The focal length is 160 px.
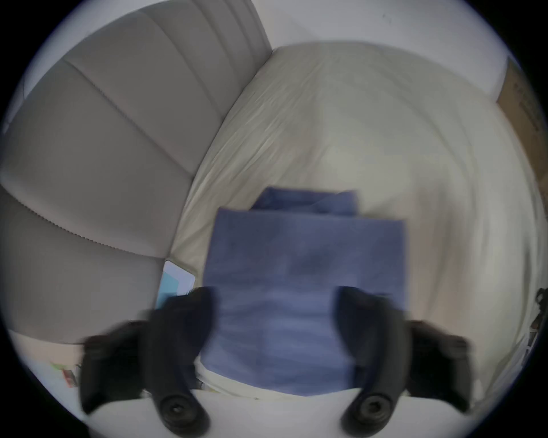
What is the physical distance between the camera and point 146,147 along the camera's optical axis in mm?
177

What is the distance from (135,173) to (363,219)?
11.80 inches

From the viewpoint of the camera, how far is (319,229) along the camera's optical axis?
16.1 cm

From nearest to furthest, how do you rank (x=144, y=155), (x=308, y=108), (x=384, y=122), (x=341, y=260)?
(x=341, y=260)
(x=144, y=155)
(x=384, y=122)
(x=308, y=108)

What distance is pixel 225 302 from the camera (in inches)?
6.24

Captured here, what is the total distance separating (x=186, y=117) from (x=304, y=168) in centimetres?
23.6

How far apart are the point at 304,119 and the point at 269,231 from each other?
216 millimetres

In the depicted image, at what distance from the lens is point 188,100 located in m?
0.223

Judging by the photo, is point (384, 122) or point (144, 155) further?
point (384, 122)

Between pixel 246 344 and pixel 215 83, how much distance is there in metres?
0.483

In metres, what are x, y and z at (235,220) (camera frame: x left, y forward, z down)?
(0.043, 0.178, 0.001)

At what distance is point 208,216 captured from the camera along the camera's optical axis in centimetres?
24.0

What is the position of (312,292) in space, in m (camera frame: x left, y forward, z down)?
(-0.037, 0.144, 0.071)

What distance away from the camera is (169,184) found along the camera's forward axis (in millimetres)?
233

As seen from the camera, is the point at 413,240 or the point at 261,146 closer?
the point at 413,240

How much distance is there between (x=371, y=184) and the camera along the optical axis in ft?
0.615

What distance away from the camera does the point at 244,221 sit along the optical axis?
0.176m

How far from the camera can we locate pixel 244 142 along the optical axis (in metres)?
0.272

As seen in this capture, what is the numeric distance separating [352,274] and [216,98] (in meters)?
0.420

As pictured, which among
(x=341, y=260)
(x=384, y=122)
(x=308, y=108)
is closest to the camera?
(x=341, y=260)

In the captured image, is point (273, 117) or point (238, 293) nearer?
point (238, 293)

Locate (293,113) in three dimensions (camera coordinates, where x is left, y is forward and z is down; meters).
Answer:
(-0.036, 0.265, -0.203)

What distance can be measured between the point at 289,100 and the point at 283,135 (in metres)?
0.113
